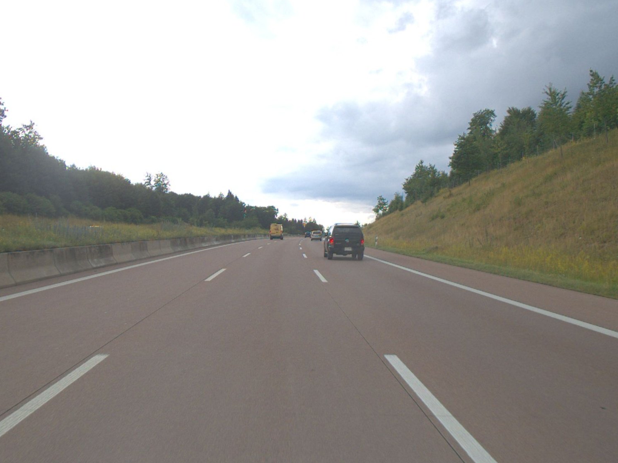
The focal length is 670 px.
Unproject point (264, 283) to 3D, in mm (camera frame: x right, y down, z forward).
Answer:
(-1251, 1378, 18561)

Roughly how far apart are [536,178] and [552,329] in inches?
2048

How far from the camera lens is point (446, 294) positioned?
16316mm

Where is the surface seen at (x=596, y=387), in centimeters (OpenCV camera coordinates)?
(287, 149, 683)

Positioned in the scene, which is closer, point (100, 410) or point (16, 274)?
point (100, 410)

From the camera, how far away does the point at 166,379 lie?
670 centimetres

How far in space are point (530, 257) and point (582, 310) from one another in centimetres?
1639

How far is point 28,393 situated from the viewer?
19.6ft

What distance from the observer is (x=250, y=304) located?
13.5 meters

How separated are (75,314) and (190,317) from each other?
2.03 m

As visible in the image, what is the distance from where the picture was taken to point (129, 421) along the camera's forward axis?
529 centimetres

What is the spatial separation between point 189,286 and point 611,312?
32.2 ft

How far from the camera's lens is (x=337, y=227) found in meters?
34.1

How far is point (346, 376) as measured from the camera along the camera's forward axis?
6953 millimetres

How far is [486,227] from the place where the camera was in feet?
164

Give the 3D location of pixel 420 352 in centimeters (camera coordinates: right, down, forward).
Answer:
(139, 145, 849)

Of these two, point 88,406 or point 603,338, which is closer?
point 88,406

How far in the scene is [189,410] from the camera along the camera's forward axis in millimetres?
5637

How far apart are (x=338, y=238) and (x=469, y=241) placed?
17.4 meters

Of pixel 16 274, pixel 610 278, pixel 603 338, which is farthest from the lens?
pixel 610 278

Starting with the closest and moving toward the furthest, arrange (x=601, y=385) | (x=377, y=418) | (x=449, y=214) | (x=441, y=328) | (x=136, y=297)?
(x=377, y=418), (x=601, y=385), (x=441, y=328), (x=136, y=297), (x=449, y=214)

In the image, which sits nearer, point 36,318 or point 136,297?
point 36,318

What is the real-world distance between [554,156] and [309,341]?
5849 cm
